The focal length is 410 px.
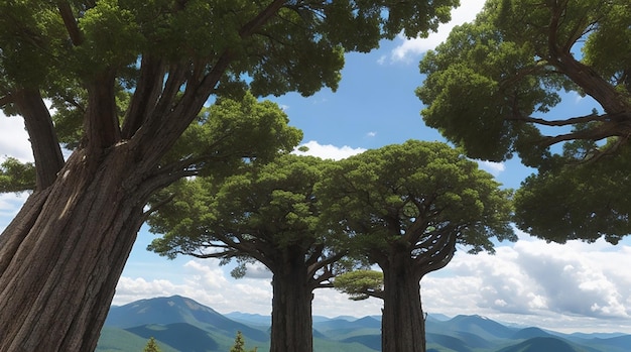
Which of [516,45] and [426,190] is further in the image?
[426,190]

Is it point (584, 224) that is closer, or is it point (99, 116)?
point (99, 116)

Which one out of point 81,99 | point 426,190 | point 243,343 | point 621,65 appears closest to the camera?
point 621,65

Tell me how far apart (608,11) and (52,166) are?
10015 mm

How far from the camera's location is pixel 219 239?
2170 cm

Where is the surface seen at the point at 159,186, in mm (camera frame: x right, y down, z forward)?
(-2757, 178, 7273)

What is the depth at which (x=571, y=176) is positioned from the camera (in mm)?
10023

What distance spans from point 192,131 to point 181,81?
386 centimetres

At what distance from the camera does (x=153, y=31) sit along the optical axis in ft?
18.4

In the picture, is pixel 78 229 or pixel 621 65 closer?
pixel 78 229

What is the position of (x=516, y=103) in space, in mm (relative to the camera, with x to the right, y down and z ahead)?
(4378, -1580, 8945)

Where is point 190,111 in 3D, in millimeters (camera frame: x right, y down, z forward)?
(-2180, -1120, 7137)

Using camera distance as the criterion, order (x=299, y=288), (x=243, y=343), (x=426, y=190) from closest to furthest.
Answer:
(x=426, y=190) → (x=299, y=288) → (x=243, y=343)

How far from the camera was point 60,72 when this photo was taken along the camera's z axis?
17.8 feet

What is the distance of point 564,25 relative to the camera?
7.17 meters

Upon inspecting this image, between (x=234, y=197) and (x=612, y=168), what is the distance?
14.8 m

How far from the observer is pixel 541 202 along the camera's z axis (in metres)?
10.6

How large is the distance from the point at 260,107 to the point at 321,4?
4.37 meters

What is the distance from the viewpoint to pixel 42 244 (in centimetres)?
566

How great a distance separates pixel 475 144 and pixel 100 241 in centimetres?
758

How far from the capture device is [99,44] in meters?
5.00

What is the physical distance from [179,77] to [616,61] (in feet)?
27.4

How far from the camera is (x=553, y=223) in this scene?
36.1ft
